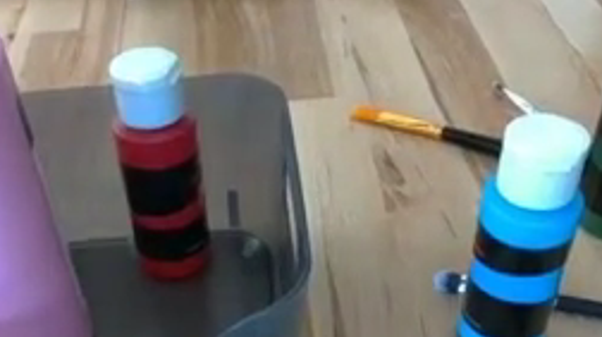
Operator: If a person looks straight into the lens, is the blue black-banded bottle at column 531, row 199 on their left side relative to the small red bottle at column 154, row 127?
(A) no
(B) yes
Robot: (B) yes
Operator: A vertical line starts at the photo's centre and slides sideways. To cross the blue black-banded bottle at column 531, row 199 before reaching a side edge, which way should it slide, right or left?
(A) left
(B) right
Robot: (B) right
Operator: Where should a robot be, left or right of the small red bottle at column 154, row 127, to pull it away from the side edge of the picture it's nearest?
(A) right
(B) left
Robot: (A) right
